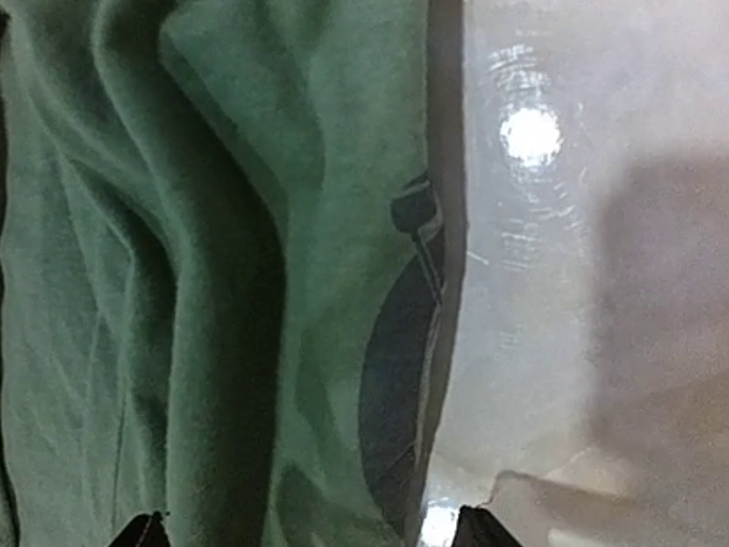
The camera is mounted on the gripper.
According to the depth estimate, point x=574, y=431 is 0.109 m from the camera.
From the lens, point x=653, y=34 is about 0.096 m away.
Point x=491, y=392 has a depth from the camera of 0.115 m.
